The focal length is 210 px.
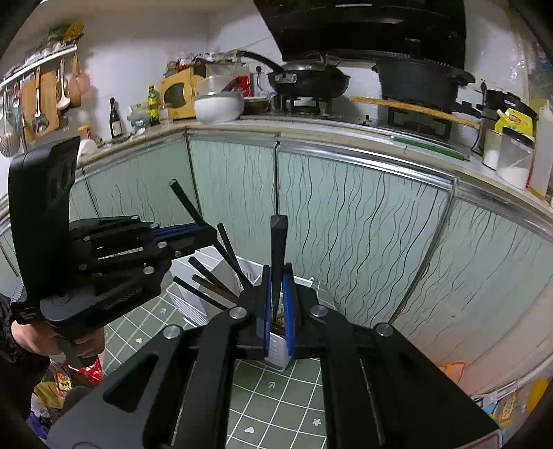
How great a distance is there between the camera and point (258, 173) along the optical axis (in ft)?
2.06

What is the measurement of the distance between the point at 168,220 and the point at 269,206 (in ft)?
1.56

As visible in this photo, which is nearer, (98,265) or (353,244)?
(98,265)

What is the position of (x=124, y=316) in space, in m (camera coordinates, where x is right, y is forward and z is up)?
(-0.361, 0.382, -0.231)

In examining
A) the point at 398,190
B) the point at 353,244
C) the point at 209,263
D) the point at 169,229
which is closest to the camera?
the point at 169,229

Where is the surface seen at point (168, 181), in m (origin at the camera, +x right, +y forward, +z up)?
(-0.432, 0.782, 0.163)

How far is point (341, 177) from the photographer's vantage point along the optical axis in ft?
1.55

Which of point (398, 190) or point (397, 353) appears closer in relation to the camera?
point (397, 353)

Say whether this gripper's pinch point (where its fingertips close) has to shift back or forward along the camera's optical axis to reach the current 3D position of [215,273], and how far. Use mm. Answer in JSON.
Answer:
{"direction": "forward", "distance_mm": 169}

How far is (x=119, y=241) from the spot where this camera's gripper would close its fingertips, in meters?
0.13

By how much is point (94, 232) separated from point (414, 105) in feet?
2.23

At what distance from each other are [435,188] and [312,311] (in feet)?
1.36

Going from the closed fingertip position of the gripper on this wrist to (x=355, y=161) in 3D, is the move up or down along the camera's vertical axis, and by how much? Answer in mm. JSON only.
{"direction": "up", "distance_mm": 167}

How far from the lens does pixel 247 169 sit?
2.122ft

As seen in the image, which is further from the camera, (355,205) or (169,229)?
(355,205)

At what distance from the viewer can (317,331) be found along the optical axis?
73 millimetres

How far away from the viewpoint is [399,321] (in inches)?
20.18

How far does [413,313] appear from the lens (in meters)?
0.47

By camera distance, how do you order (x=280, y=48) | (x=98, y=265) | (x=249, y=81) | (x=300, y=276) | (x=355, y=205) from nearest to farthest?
(x=98, y=265) < (x=355, y=205) < (x=300, y=276) < (x=280, y=48) < (x=249, y=81)

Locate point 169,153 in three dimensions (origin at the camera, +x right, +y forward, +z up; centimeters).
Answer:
(-41.6, 74.3, 26.7)

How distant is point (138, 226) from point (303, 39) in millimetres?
1056

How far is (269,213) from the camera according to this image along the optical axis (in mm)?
678

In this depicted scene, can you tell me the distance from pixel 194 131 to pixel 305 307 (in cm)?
81.9

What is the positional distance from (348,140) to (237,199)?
450mm

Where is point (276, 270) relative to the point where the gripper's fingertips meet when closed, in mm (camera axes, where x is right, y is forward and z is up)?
(0, -18, 10)

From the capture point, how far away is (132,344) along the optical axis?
0.33 meters

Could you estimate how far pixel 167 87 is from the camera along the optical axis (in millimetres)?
958
